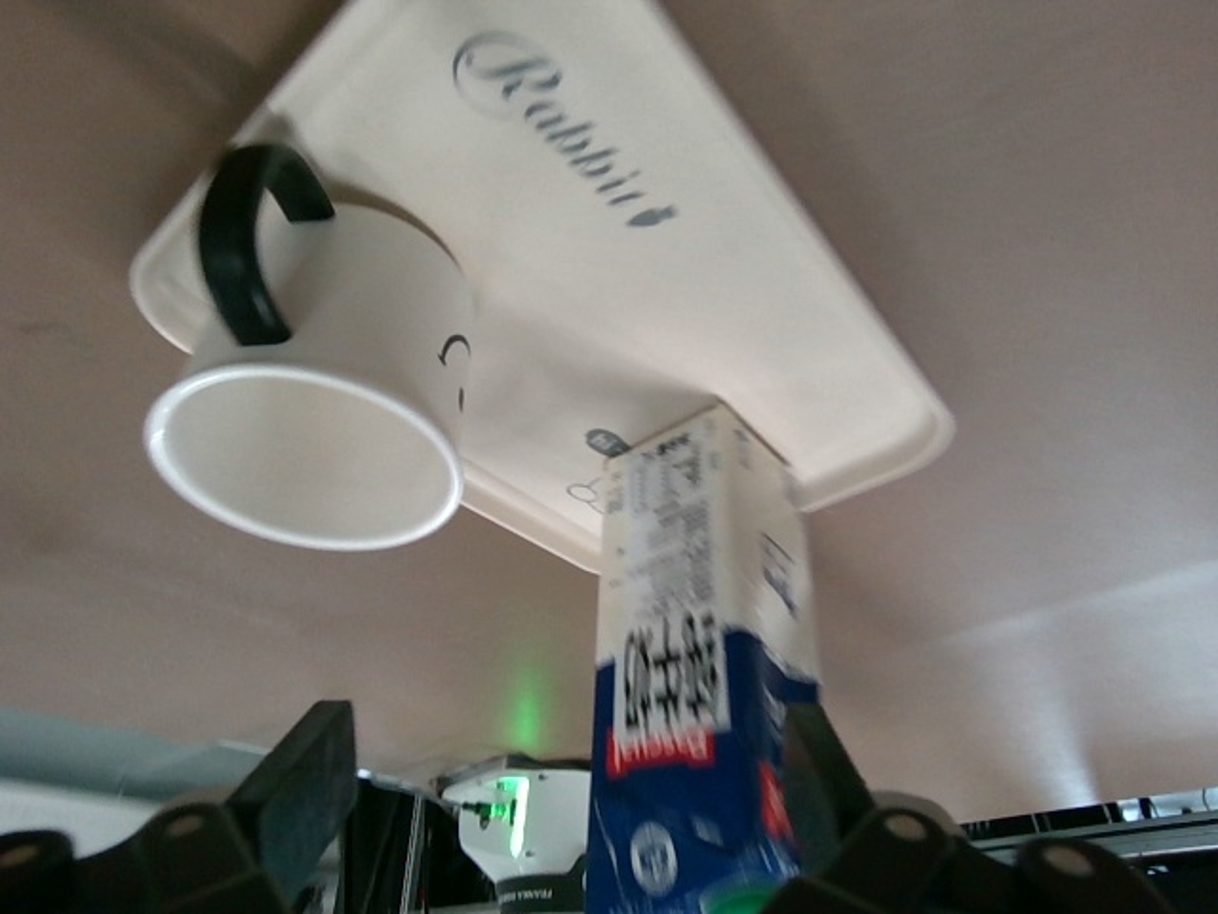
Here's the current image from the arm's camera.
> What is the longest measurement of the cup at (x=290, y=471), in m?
roughly 0.122 m
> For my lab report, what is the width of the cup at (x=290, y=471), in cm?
roughly 7.6 cm
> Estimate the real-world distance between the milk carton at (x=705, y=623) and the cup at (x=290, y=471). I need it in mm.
roughly 165 mm
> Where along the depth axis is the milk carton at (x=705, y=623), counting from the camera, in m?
roughly 0.286 m
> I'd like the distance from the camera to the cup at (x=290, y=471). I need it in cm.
roughly 26.6 cm
